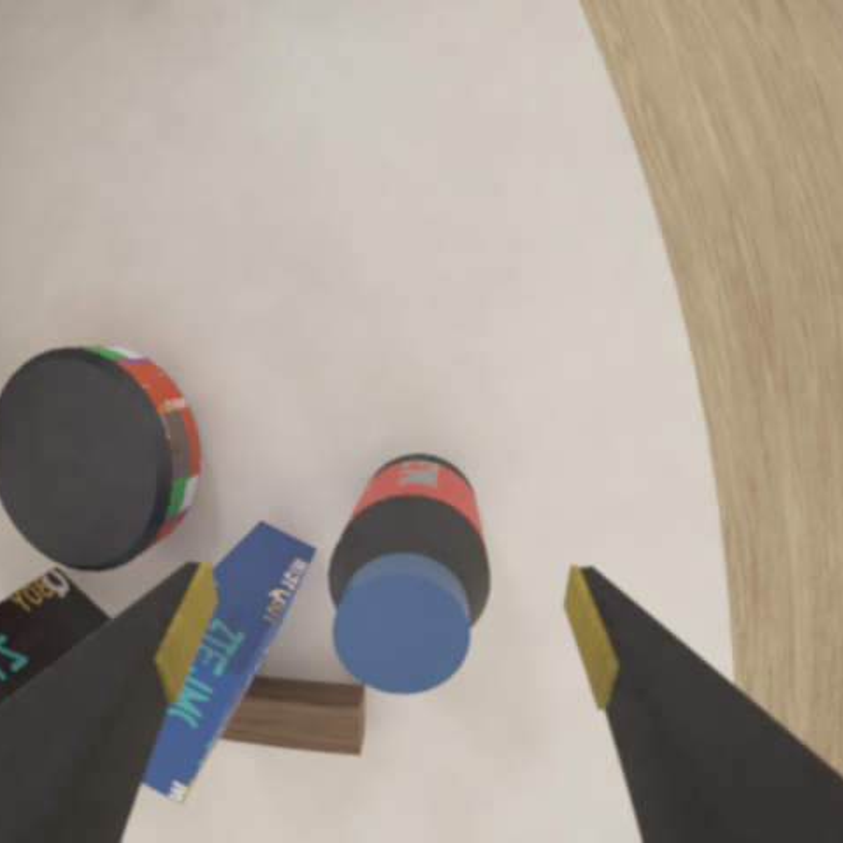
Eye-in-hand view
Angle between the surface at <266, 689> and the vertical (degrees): 1°
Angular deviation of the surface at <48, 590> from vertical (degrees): 0°
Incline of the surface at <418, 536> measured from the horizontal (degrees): 67°
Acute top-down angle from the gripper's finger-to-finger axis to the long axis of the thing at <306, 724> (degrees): 1°
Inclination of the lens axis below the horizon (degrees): 82°
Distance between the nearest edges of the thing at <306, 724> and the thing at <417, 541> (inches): 2.3 inches
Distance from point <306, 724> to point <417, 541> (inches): 5.2 inches
